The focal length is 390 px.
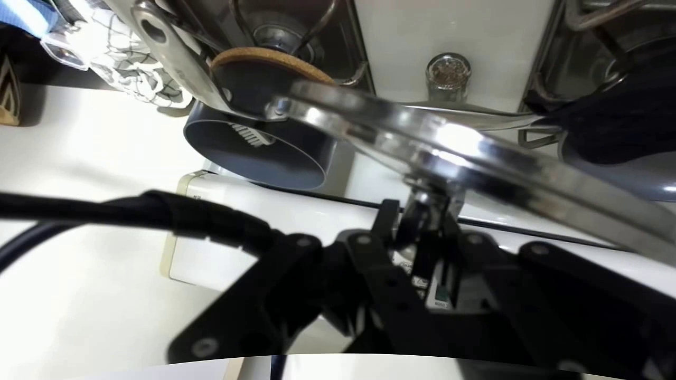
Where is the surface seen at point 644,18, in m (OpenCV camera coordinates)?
(0.239, -0.136, 0.304)

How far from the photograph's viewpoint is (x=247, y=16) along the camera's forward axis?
428 millimetres

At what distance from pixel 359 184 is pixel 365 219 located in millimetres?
80

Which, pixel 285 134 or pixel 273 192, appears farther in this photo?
pixel 273 192

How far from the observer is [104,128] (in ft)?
3.919

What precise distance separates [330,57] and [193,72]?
0.758 feet

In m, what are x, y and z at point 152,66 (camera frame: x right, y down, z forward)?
(-0.428, -0.288, 0.886)

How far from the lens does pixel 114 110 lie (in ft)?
3.915

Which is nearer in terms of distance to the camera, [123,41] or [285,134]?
[285,134]

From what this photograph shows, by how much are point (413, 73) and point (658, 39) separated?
0.715ft

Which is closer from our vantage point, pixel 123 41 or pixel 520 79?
pixel 520 79

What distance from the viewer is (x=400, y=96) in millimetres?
494

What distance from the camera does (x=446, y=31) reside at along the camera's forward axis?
0.379m

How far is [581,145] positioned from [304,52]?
303 mm

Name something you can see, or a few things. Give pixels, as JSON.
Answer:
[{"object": "small glass jar", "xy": [448, 76]}]

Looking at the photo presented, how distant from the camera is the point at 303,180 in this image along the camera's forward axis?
46.8cm

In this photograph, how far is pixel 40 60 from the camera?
1.095m

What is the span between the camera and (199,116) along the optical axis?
417mm
